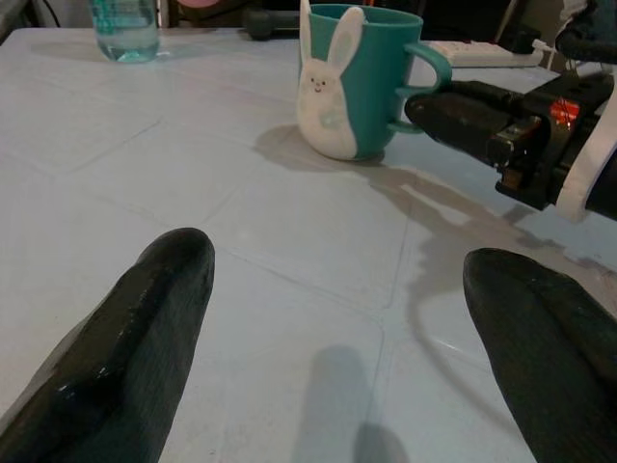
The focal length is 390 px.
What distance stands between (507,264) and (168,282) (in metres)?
0.070

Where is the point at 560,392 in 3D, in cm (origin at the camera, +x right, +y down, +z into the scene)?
(4.2, 2.7, 6.6)

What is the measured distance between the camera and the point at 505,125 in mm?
189

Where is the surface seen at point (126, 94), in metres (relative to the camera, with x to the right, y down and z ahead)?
(-0.174, -0.128, 0.367)

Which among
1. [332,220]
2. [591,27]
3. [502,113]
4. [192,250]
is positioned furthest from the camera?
[332,220]

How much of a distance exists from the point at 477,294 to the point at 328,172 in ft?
0.629

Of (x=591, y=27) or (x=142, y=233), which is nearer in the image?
(x=591, y=27)

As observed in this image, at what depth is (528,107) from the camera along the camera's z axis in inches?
7.32

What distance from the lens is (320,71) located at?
0.256m

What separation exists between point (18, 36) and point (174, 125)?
372 millimetres

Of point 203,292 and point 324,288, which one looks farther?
point 324,288

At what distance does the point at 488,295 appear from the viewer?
3.49 inches

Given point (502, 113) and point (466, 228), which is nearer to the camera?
point (502, 113)

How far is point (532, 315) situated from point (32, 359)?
16.4 cm

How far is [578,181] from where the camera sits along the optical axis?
0.563 feet

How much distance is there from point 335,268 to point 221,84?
29.1 cm

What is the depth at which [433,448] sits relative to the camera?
0.131 metres

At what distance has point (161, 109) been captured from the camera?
0.342 meters

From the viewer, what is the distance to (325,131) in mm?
280

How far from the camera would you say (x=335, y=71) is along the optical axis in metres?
0.249

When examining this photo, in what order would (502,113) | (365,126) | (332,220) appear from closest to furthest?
1. (502,113)
2. (332,220)
3. (365,126)

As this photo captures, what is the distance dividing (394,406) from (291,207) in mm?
129

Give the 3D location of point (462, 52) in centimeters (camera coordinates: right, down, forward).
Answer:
(21.0, -25.0, 54.8)
